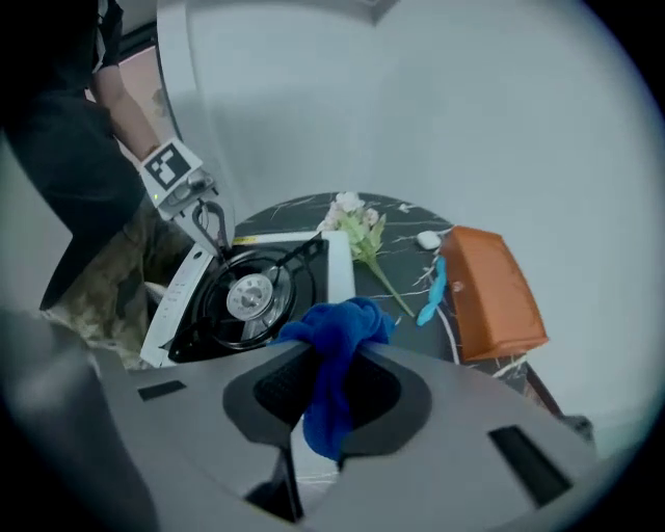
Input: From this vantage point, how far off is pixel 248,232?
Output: about 0.427 metres
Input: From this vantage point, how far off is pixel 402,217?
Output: about 0.428 metres
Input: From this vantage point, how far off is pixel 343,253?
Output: about 0.244 metres
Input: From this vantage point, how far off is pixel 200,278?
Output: about 0.223 metres
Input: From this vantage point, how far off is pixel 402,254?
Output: about 0.339 metres
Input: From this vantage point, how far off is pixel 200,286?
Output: about 0.215 metres
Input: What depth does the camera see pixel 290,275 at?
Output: about 0.214 metres
